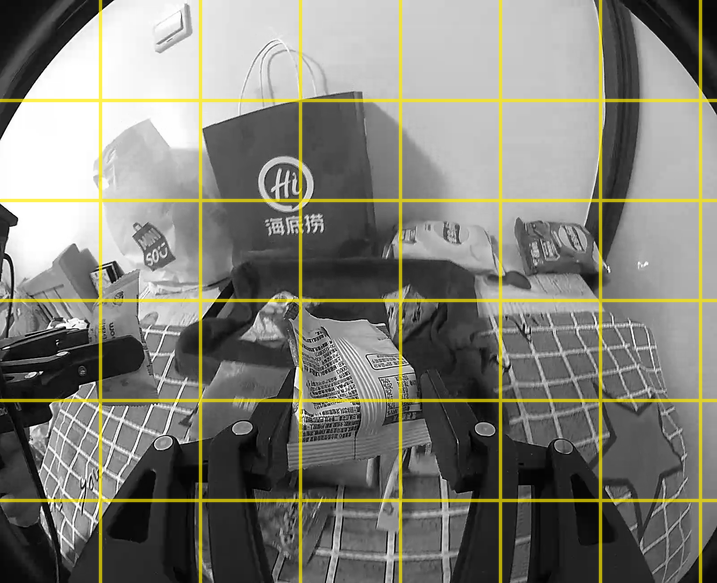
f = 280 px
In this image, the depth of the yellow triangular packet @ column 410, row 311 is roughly 29.6 cm.
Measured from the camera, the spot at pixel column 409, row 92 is 33.0 cm away.
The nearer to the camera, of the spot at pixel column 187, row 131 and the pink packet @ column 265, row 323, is the pink packet @ column 265, row 323.
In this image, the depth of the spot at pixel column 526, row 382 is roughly 24.9 cm.
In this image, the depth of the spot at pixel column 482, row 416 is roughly 22.3 cm.
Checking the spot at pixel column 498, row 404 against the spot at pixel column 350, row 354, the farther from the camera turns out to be the spot at pixel column 498, row 404.
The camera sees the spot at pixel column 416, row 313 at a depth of 30.0 cm.
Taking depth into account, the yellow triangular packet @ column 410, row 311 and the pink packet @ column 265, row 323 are 16.0 cm apart.
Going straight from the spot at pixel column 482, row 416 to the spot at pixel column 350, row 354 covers 17.8 cm.
